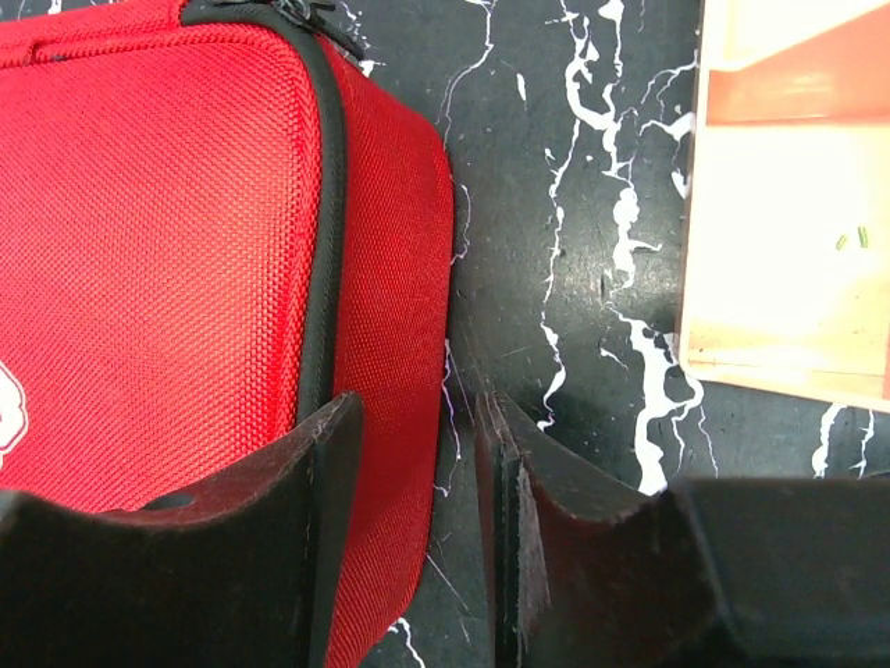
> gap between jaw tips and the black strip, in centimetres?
3.3 centimeters
